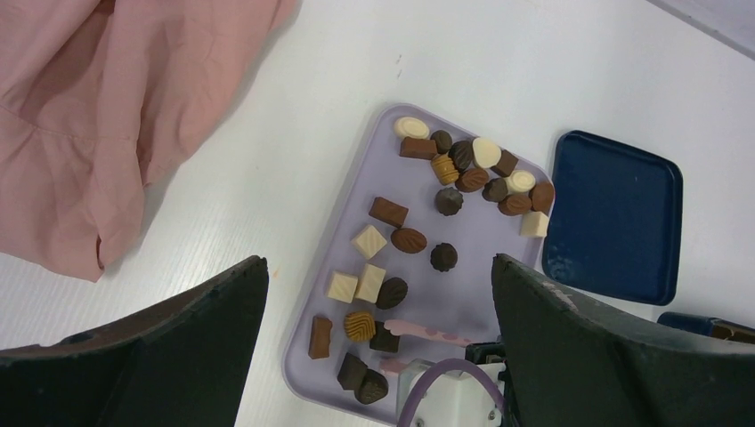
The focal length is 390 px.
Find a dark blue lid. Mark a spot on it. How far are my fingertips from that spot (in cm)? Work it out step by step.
Where the fingertips would meet: at (378, 262), depth ~ 14.9 cm
Dark blue lid: at (614, 230), depth ~ 46.3 cm
Ahead = object depth - fingertip depth = 46.3 - 14.9 = 31.4 cm
Right of the fingertips ~ 28.2 cm
Down from the fingertips ~ 0.1 cm
Straight-line distance = sqrt(ahead**2 + right**2 + down**2) = sqrt(31.4**2 + 28.2**2 + 0.1**2) = 42.2 cm
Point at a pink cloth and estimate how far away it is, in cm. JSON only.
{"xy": [121, 70], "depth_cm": 28.8}
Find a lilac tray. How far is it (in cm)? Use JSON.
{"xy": [447, 304], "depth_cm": 39.9}
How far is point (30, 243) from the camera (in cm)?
28.0
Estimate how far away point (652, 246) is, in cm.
47.5
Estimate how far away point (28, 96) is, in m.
0.273
